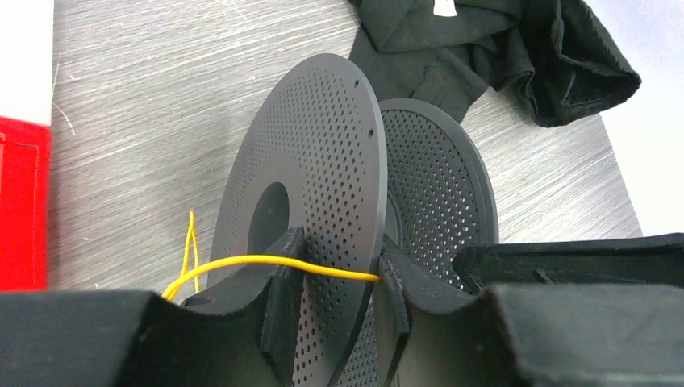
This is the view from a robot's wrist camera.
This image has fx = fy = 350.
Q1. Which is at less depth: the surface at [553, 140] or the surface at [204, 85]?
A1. The surface at [204, 85]

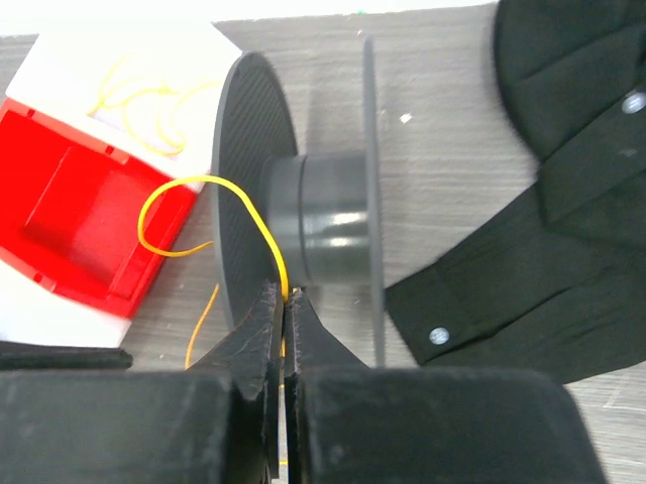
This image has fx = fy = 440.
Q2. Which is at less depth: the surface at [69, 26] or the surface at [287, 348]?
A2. The surface at [287, 348]

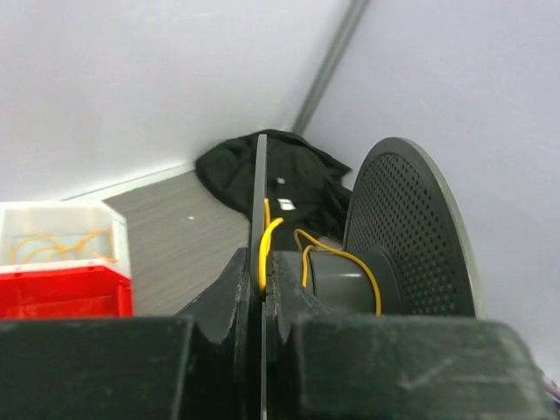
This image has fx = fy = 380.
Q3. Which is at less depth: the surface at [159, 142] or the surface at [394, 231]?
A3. The surface at [394, 231]

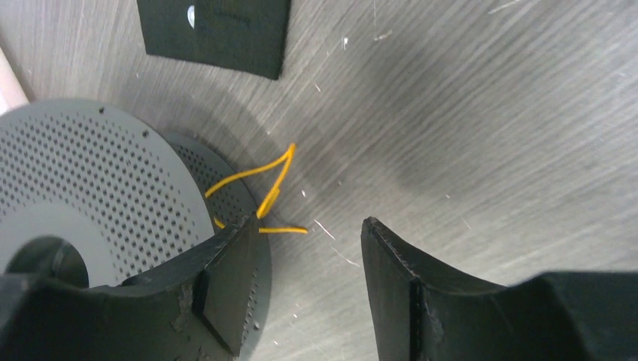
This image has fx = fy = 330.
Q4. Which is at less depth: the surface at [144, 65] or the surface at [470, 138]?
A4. The surface at [470, 138]

